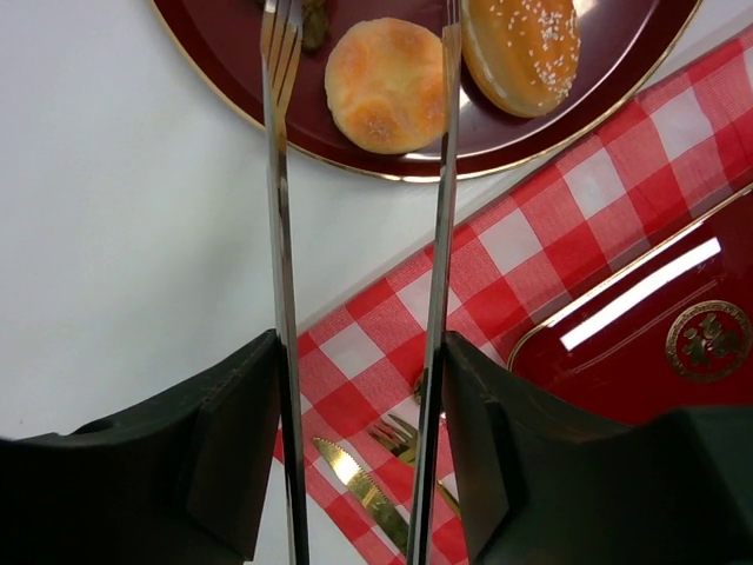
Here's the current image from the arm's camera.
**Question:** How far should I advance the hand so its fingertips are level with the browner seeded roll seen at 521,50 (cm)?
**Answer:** Estimated 13.7 cm.

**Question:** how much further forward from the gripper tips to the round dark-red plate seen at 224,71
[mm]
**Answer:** The round dark-red plate seen at 224,71 is 161 mm ahead.

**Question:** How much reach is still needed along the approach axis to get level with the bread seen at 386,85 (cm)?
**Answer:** About 13.1 cm, forward only.

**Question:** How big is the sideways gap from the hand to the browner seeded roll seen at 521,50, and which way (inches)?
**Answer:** It comes to 2.9 in to the right.

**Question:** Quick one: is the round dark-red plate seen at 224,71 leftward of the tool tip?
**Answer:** Yes.

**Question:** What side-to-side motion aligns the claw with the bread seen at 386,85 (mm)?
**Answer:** I'd say 10 mm to the right.

